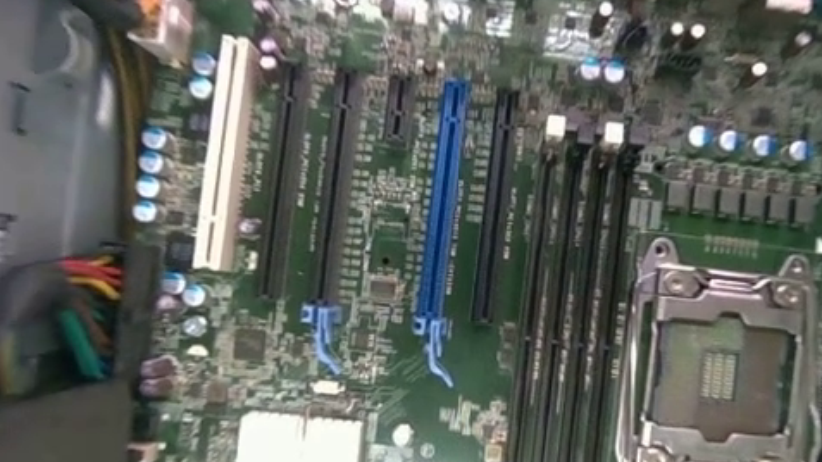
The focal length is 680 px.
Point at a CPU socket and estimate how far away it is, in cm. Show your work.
Location: (717, 369)
Edge pixels: (623, 366), (816, 381)
Span in pixels = √((816 − 623)² + (381 − 366)²) = 194 px
True span ≈ 7.9 cm
Distance from the camera = focal length × true span ÷ span in pixels = 680 × 7.9 ÷ 194 = 27.7 cm
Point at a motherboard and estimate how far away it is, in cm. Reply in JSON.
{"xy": [588, 250], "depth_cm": 26.4}
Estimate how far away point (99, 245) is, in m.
0.23
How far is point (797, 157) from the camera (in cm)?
26.5
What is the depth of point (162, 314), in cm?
25.2
